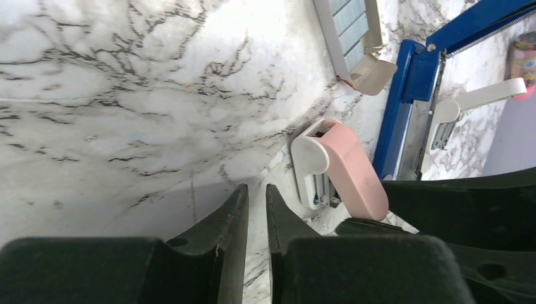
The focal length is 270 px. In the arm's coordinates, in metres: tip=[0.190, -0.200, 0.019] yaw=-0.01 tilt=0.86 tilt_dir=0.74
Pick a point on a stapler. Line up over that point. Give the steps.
Stapler: pixel (337, 178)
Spot straight below the gripper: (245, 183)
Offset right in the picture ≈ 0.041 m
Offset up in the picture ≈ 0.002 m
Picture right, in the arm's axes = (cos(yaw), sin(yaw)) = (cos(-0.01), sin(-0.01)) = (1.000, -0.010)
Picture up, in the arm's axes = (-sin(yaw), cos(yaw)) = (0.010, 1.000)
Move = offset right × picture right + offset up × picture up = 0.041 × (1.000, -0.010) + 0.002 × (0.010, 1.000) = (0.041, 0.002) m
Goal = tip + move = (0.190, -0.200) + (0.041, 0.002) = (0.231, -0.198) m
Length of the move = √(0.041² + 0.002²) = 0.041 m
Lined up before moving (within 0.02 m)? 0.041 ≥ 0.02, so no
